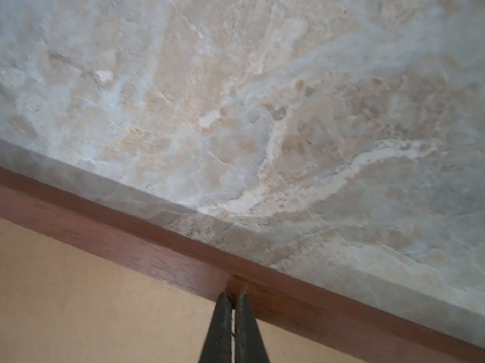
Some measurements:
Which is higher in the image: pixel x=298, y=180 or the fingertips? pixel x=298, y=180
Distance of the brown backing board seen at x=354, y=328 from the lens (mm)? 92
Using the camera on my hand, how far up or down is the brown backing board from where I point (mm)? down: 5
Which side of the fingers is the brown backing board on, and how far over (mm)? right: 49
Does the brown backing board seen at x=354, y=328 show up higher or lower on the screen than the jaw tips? lower
